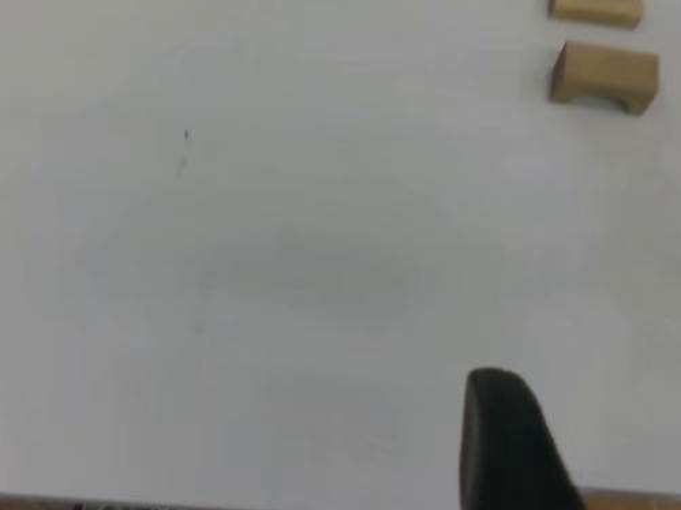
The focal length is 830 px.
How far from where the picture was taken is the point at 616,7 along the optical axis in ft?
1.985

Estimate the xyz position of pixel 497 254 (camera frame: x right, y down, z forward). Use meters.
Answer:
(0.100, -0.001, 0.536)

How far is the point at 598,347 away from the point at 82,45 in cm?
40.5

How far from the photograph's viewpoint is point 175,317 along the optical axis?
50.9 centimetres

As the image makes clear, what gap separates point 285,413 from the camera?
0.486 metres

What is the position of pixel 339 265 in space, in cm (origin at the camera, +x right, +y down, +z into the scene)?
(-0.1, 0.6, 52.8)

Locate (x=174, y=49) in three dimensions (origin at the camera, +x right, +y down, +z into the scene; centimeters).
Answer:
(-11.9, -14.8, 59.5)

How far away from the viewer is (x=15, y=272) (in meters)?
0.518

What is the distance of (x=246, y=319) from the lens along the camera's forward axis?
510 mm

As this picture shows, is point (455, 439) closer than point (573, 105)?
Yes

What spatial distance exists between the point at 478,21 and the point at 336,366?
0.285m

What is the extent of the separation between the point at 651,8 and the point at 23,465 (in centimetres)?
52.8

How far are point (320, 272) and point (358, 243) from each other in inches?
1.25

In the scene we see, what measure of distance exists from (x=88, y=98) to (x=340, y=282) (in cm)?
22.2

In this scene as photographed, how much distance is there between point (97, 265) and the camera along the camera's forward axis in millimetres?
522

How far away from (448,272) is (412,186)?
0.214ft

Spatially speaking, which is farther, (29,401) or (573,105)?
(573,105)

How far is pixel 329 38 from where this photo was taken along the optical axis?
0.604m

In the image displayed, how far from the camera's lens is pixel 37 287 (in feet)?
1.685

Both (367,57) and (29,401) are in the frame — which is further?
(367,57)

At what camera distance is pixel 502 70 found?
598 millimetres
